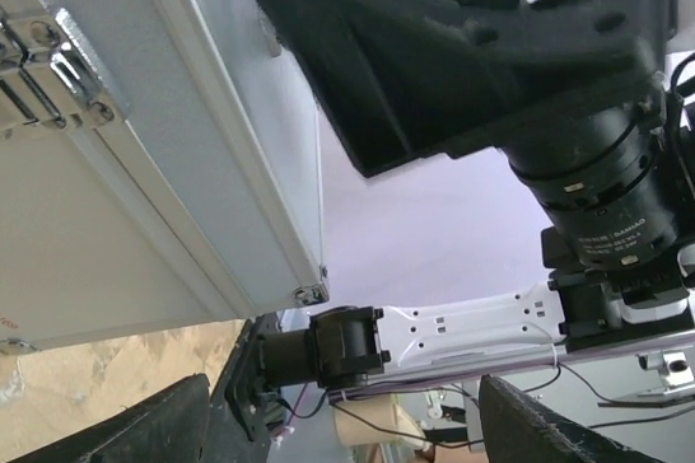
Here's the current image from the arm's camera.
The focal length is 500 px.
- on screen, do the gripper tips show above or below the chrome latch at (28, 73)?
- Below
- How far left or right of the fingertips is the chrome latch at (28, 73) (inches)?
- Left 3.1 inches
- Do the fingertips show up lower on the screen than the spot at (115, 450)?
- No
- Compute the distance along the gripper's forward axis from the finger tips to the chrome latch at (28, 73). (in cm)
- 4.8 centimeters
